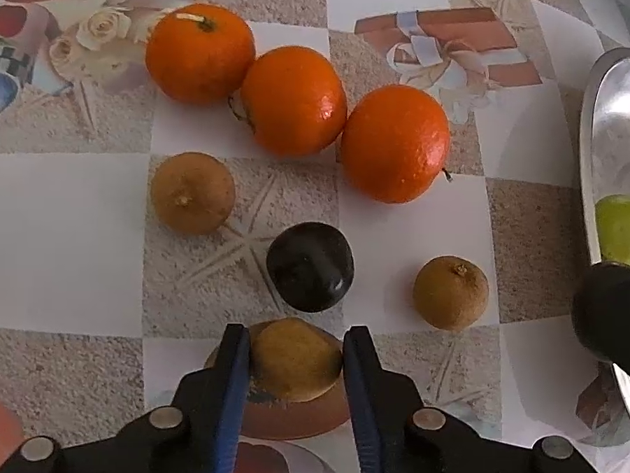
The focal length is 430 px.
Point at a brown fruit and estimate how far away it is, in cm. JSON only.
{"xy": [192, 187], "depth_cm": 11.9}
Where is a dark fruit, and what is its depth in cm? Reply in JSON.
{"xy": [309, 260], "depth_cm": 12.4}
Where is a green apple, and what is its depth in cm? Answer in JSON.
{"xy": [624, 225], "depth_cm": 14.1}
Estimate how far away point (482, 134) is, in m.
0.173
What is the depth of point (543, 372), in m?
0.153
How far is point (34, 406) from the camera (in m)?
0.113
